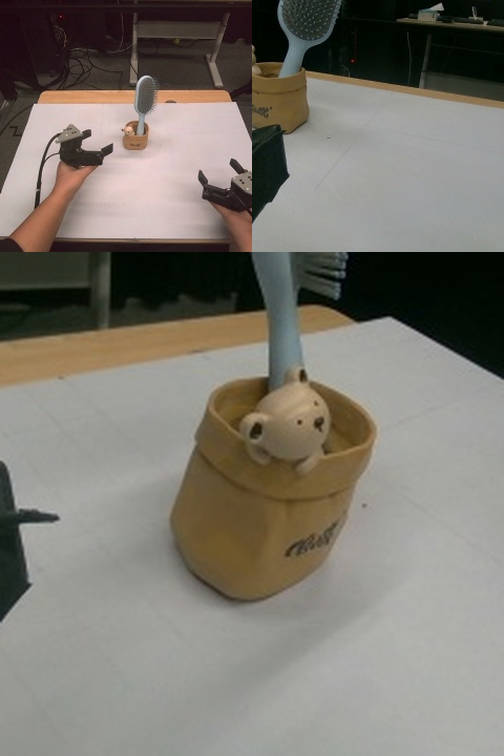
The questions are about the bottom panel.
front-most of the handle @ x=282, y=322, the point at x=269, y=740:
the point at x=269, y=740
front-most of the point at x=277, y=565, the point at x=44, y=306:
the point at x=277, y=565
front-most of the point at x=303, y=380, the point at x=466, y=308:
the point at x=303, y=380
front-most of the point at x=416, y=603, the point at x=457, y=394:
the point at x=416, y=603
